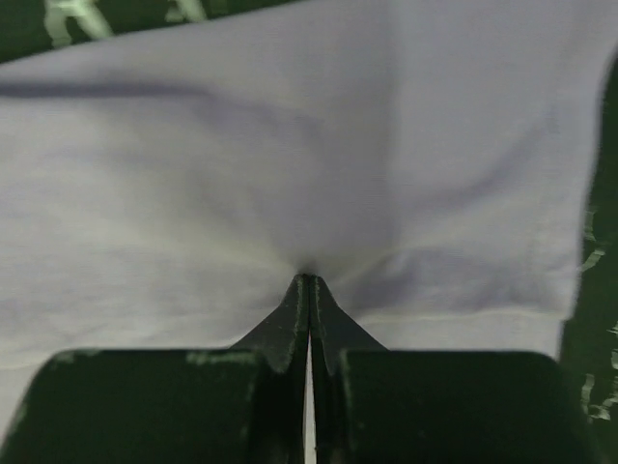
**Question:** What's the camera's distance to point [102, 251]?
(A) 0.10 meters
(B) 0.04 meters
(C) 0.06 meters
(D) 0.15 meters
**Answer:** (D)

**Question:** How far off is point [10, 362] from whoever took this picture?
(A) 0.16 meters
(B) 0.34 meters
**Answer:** (A)

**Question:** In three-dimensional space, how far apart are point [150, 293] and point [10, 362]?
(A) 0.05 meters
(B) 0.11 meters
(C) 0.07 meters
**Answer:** (C)

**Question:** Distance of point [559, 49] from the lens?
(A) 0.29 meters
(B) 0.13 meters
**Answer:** (B)

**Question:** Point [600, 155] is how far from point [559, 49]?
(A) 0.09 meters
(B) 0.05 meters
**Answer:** (B)

